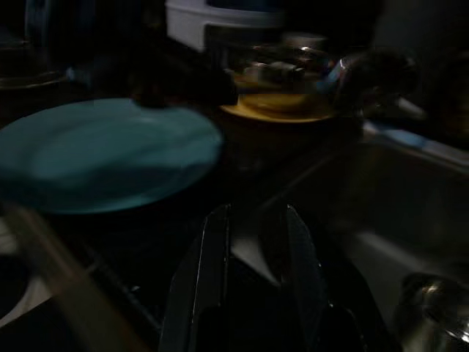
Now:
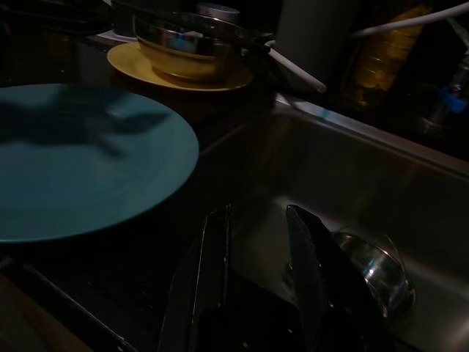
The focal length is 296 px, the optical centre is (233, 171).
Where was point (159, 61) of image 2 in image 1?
[249, 94]
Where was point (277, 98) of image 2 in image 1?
[366, 126]
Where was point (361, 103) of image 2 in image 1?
[467, 130]
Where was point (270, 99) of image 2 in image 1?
[358, 127]
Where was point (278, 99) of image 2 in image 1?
[366, 127]
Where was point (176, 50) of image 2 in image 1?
[264, 82]
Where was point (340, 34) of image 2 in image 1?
[444, 55]
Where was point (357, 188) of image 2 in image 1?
[464, 230]
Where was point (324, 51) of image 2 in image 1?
[423, 75]
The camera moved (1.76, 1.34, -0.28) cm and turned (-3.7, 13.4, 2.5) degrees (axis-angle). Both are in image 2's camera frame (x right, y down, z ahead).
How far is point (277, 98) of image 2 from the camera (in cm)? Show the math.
Match in image 1: (366, 126)
Lens distortion: small
Corrected for the turn = (366, 126) rotated by (3.7, -13.4, -2.5) degrees = (288, 106)
Disparity in x = 288 - 277 = 11 px
Pixels from centre = 288 - 233 = 55 px
Depth = (focal length * move right - pixels from centre * move ahead) / disparity = (296 * 1.76 - 55 * (-0.28)) / 11 = (520.96 - (-15.4)) / 11 = 536.36 / 11 = 48.8 cm
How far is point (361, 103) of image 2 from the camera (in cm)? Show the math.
Match in image 1: (467, 130)
Lens distortion: small
Corrected for the turn = (467, 130) rotated by (3.7, -13.4, -2.5) degrees = (370, 110)
Disparity in x = 370 - 361 = 9 px, too small to triangulate
Estimated depth ≈ 50.2 cm
